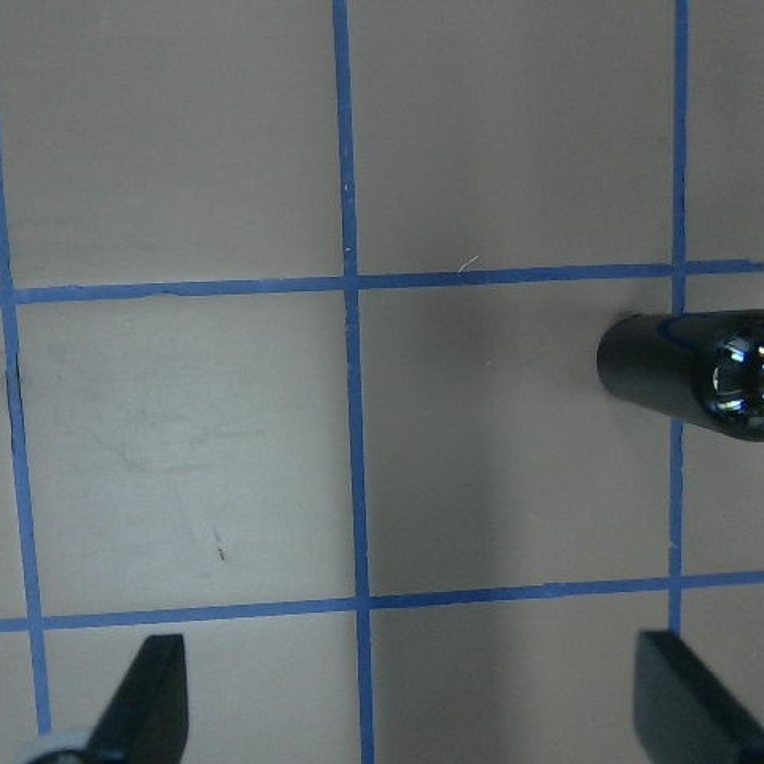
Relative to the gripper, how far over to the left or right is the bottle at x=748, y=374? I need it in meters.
0.194 meters to the right
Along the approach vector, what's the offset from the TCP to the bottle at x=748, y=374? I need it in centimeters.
22.3 centimeters
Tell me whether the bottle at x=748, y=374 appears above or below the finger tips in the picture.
above
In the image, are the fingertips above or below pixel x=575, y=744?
above
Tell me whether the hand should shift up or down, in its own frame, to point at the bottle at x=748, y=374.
up
